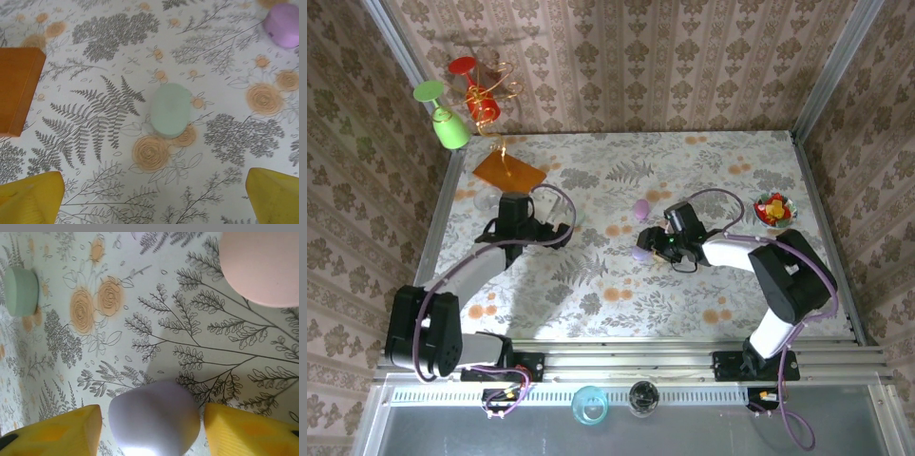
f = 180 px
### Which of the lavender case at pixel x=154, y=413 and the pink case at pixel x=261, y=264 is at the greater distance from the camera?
lavender case

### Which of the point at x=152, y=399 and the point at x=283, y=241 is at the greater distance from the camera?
point at x=152, y=399

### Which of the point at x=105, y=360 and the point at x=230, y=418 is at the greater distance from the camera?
point at x=105, y=360

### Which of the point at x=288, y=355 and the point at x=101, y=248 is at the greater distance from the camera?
point at x=101, y=248

